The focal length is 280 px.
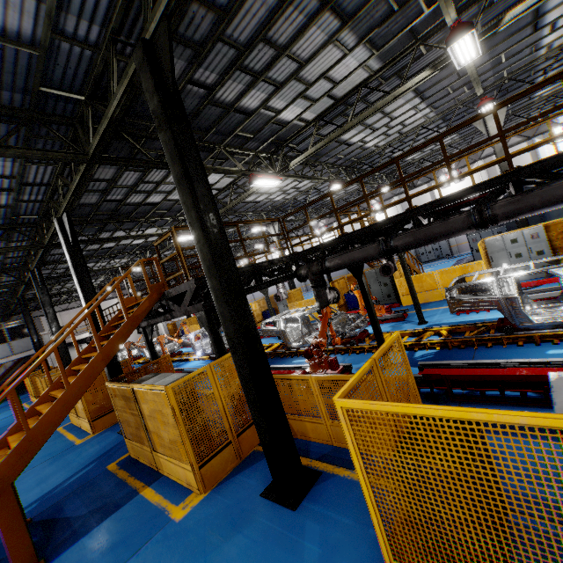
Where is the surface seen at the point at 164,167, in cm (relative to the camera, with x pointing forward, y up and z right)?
(891, 361, -369)

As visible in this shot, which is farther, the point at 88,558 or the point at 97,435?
the point at 97,435

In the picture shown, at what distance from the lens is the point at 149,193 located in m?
13.0

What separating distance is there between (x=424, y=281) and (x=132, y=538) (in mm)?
14344

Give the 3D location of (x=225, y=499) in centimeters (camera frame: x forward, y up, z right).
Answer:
(521, -403, -103)

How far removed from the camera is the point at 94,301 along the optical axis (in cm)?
838

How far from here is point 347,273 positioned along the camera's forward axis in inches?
1464

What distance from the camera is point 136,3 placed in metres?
5.16

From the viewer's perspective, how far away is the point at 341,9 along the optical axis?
21.9 ft

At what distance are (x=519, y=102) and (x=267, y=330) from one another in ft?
67.6

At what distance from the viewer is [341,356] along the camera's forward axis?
1062cm

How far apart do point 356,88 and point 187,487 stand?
41.8ft

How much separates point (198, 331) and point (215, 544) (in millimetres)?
14691

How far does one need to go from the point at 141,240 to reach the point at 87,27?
16620 mm

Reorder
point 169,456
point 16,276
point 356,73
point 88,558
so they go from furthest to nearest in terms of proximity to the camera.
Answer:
point 16,276, point 356,73, point 169,456, point 88,558

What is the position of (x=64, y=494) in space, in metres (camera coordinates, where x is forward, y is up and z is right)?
(7.21, -5.46, -5.55)

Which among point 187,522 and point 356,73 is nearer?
point 187,522

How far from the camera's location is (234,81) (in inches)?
310

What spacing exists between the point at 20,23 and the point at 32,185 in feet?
20.2

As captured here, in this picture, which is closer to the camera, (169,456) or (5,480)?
(5,480)

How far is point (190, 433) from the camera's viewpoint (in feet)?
18.4

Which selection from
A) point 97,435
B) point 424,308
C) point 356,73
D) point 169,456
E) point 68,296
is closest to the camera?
point 169,456

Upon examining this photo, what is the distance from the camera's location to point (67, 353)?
15352 millimetres
